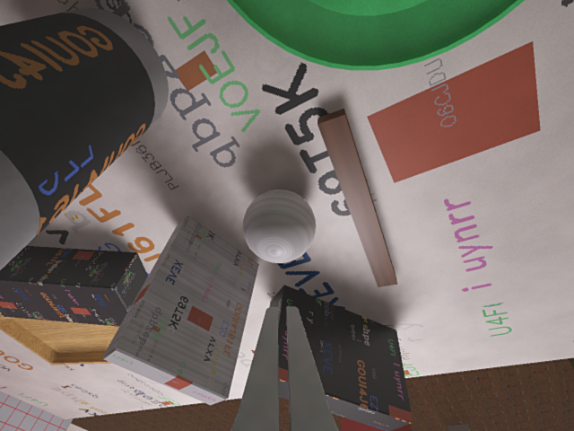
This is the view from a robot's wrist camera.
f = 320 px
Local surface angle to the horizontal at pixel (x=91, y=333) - 0 deg
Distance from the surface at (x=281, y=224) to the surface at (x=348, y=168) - 4.3 cm
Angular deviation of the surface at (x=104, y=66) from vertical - 0 deg
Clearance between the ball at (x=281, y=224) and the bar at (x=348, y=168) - 1.8 cm
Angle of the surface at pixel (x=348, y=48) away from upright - 60 deg
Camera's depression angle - 50 deg
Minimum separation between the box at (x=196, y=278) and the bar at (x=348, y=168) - 7.1 cm
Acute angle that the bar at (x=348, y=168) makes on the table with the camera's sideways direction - 67 deg
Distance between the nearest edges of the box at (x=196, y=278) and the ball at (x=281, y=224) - 3.1 cm
